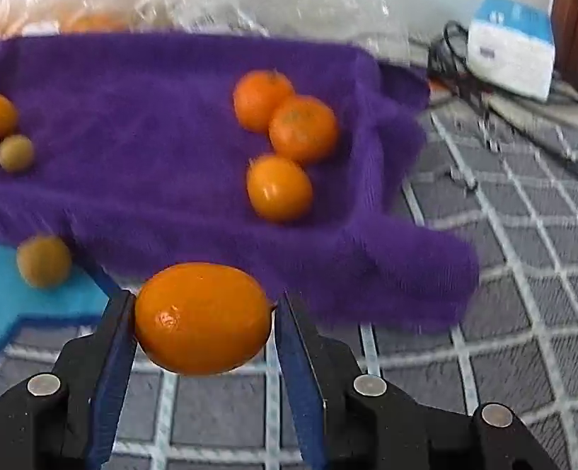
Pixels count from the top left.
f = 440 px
How far would I have to move to get from pixel (473,180) to pixel (310,65) in a straight line, in inches? A rough figure will do. Answer in JSON.
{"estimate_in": 6}
How far apart are pixel (217,178) and pixel (446,355) in real space, point to point, in inches? A rough figure will do. Answer in JSON.
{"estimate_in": 6}
Report the depth value at pixel (310,65). [inches] A rough figure will do. Answer in JSON.
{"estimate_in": 13}
Give me the range from the camera to pixel (217,178). [inches] A rough figure will do. Answer in JSON.
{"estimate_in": 10}
closer one? pixel (473,180) / pixel (15,294)
Answer in JSON.
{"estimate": "pixel (15,294)"}
Could you estimate how far pixel (446,355) is from the camera, in inches? A rough figure will do. Answer in JSON.
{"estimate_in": 7}
